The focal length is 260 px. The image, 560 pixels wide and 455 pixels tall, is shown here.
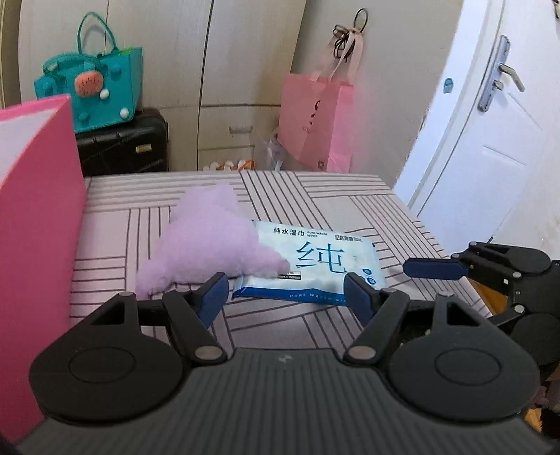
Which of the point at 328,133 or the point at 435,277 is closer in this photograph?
the point at 435,277

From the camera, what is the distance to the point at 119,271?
17.2 centimetres

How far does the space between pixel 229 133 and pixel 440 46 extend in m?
0.833

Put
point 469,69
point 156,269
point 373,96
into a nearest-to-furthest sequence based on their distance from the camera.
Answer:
1. point 156,269
2. point 469,69
3. point 373,96

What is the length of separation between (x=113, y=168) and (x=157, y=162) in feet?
0.463

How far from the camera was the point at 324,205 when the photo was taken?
0.299 m

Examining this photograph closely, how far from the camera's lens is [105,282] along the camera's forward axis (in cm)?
16.1

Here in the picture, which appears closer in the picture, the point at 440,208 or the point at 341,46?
the point at 341,46

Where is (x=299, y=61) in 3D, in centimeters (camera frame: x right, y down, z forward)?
(6.4, -60.1, 88.9)

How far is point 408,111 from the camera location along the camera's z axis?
1.625ft

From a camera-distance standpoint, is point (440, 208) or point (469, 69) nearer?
point (469, 69)

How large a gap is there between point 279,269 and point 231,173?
166 mm

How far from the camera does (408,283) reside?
0.231 metres

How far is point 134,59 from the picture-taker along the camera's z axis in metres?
0.538

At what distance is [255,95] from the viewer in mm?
947

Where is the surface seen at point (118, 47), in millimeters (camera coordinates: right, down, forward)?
(-524, -538, 578)

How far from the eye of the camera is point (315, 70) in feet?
2.332

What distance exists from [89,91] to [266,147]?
707mm

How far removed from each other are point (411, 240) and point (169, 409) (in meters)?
0.303

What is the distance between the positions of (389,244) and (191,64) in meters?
0.848

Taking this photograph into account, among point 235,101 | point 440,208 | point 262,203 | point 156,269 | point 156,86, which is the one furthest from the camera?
point 235,101

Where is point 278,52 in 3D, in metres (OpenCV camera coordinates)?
(-0.018, -0.622, 0.857)

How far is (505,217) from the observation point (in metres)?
0.952
